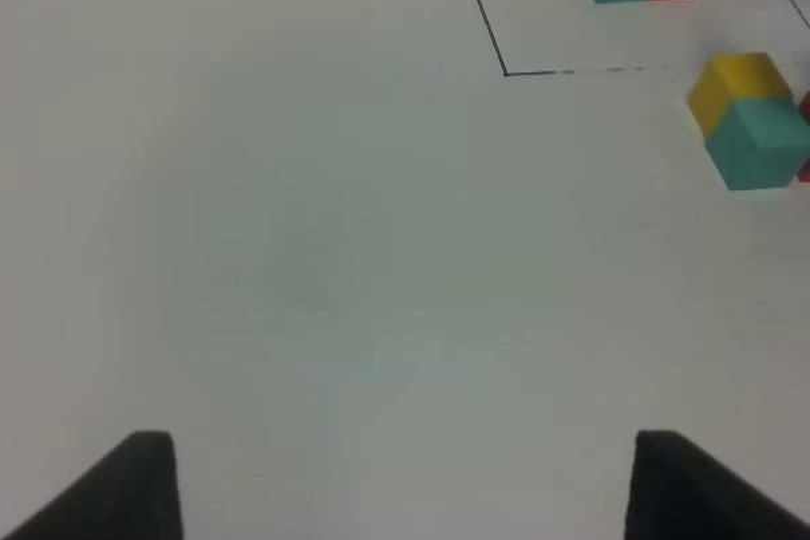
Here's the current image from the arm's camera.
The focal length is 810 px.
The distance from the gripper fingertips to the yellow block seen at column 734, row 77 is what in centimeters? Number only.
44.0

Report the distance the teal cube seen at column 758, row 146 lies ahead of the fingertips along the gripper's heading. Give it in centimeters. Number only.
34.0

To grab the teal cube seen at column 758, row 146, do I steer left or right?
right

